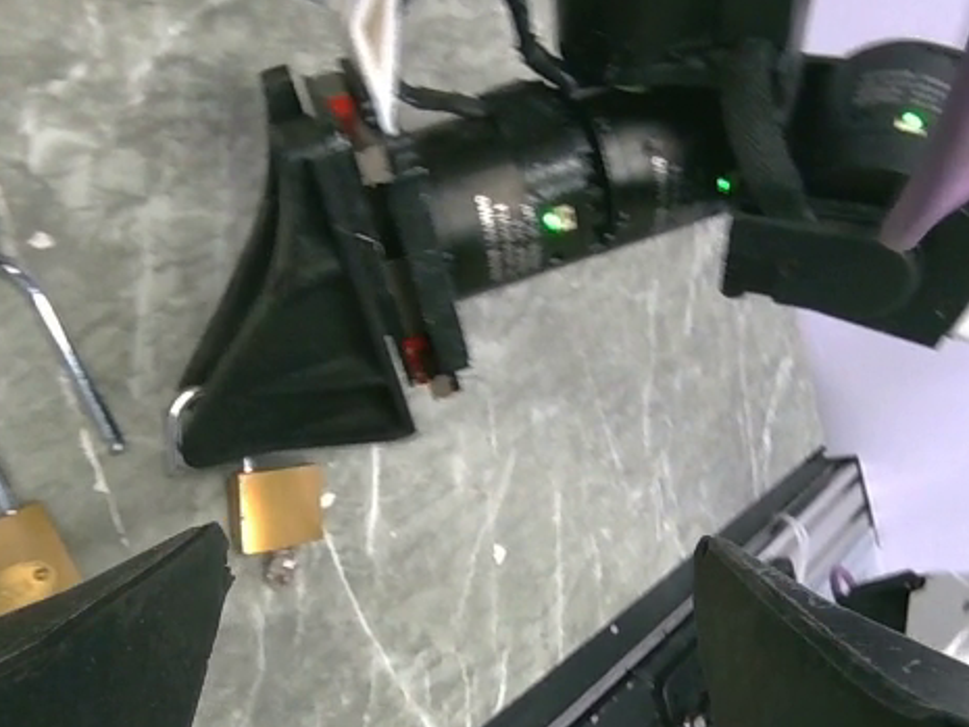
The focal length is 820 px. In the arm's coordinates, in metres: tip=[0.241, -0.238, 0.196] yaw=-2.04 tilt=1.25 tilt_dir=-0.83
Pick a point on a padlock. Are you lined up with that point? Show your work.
Padlock: at (5, 565)
Spot straight below the gripper: (84, 583)
Offset right in the image ≈ -0.030 m
Offset up in the image ≈ 0.003 m
Image right, in the arm's axes = (cos(yaw), sin(yaw)) = (cos(-2.04), sin(-2.04)) = (-0.452, -0.892)
Image up, in the arm's axes = (-sin(yaw), cos(yaw)) = (0.892, -0.452)
Move = offset right × image right + offset up × image up = -0.030 × (-0.452, -0.892) + 0.003 × (0.892, -0.452) = (0.016, 0.025) m
Target = tip + move = (0.241, -0.238) + (0.016, 0.025) = (0.257, -0.213) m
Length of the move = √(0.016² + 0.025²) = 0.030 m
Lined up (within 0.02 m)? 0.030 ≥ 0.02, so no
